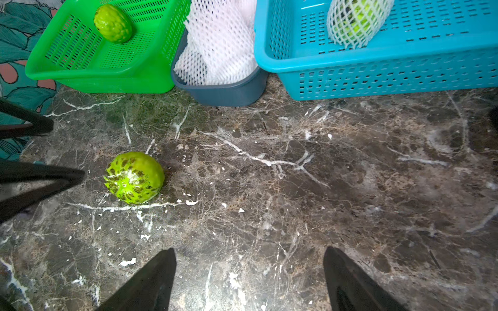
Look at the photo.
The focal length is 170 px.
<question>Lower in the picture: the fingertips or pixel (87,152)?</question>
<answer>The fingertips.</answer>
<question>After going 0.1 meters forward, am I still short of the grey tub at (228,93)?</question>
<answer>Yes.</answer>
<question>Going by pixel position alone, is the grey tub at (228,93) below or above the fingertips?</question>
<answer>Above.</answer>
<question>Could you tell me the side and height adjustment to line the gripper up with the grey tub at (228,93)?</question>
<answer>Left 0.029 meters; up 0.053 meters.</answer>
